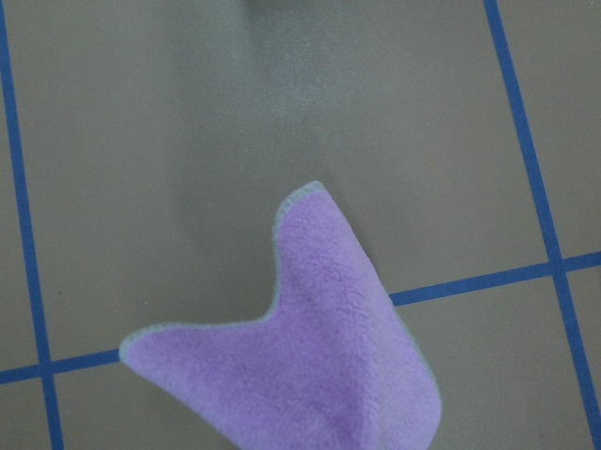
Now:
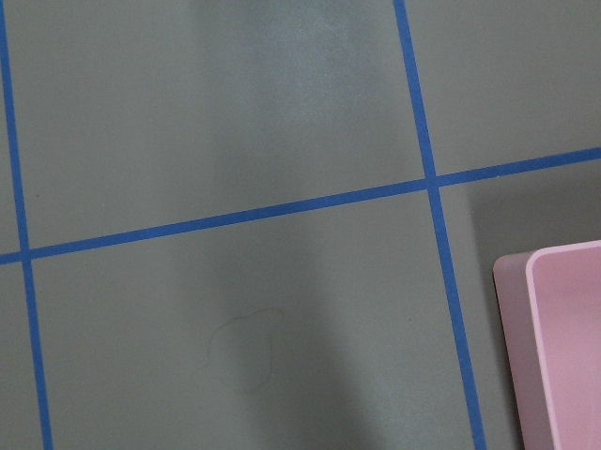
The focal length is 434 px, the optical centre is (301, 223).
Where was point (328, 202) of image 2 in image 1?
[431, 292]
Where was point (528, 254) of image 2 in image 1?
out of view
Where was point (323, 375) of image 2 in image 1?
out of view
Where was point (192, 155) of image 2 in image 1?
[257, 238]
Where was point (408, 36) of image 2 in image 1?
[517, 90]
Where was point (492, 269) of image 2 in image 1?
out of view
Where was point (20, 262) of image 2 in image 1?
[39, 378]
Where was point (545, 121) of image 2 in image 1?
out of view
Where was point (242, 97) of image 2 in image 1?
[318, 165]
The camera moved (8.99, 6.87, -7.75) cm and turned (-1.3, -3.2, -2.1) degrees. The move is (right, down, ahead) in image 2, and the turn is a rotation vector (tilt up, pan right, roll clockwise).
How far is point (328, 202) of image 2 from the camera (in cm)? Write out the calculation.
Same point in image 1: (431, 292)
Lens distortion: small
Corrected for the turn = (431, 292) rotated by (1.3, 3.2, 2.1) degrees = (455, 288)
Disparity in x = 455 - 328 = 127 px
Pixels from centre = 455 - 301 = 154 px
Depth = (focal length * move right - pixels from centre * move ahead) / disparity = (434 * 8.99 - 154 * (-7.75)) / 127 = (3901.66 - (-1193.5)) / 127 = 5095.16 / 127 = 40.1 cm
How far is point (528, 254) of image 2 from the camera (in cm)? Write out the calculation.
Same point in image 1: out of view, so can't triangulate
Depth ≈ 29.9 cm
